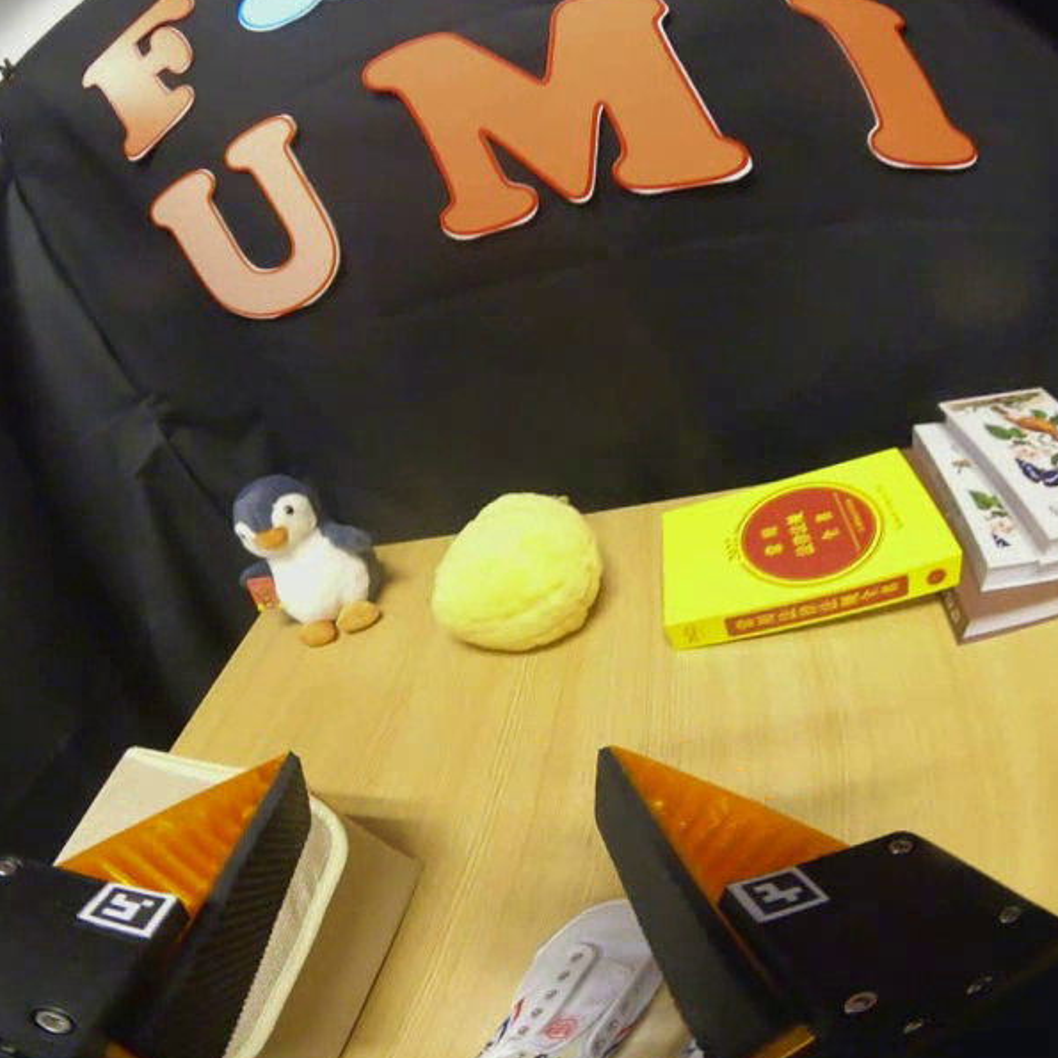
Input: Which arrow key, left or right, moves a cursor on this image from the yellow book toward the yellow round plush?
A. right
B. left
Output: B
Input: If someone pokes the left side of the yellow round plush from the camera's perspective, does it slide closer or farther with respect to the yellow book?
A. closer
B. farther
Output: A
Input: Sorting detections by x descending, would the plush penguin come after or before an object sitting exactly at the image centre?
A. before
B. after
Output: B
Input: Sorting the image centre and the plush penguin by x ascending, which comes first, the centre or the object?
A. the centre
B. the object
Output: B
